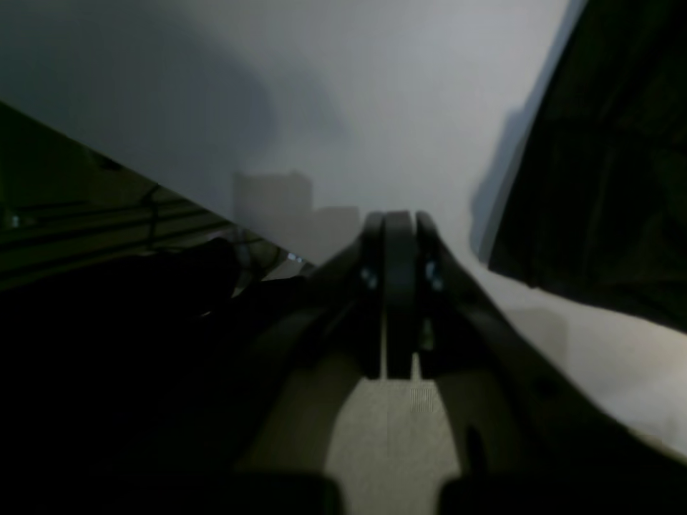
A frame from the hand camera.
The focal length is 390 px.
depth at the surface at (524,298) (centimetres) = 17.6
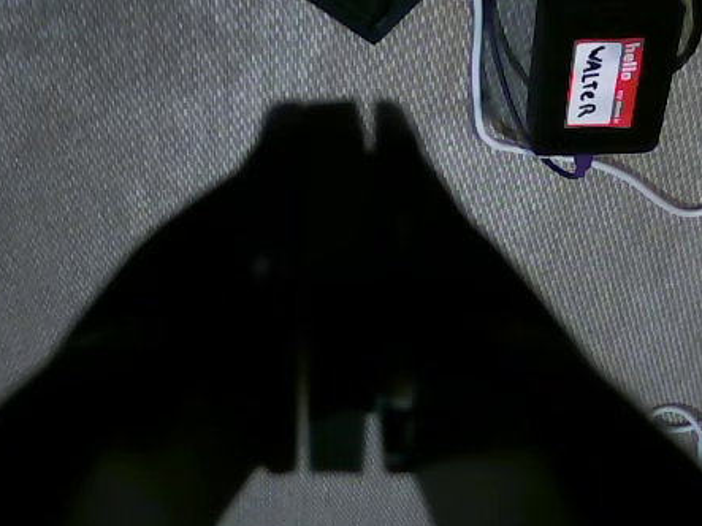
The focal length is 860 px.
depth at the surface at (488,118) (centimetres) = 73.1
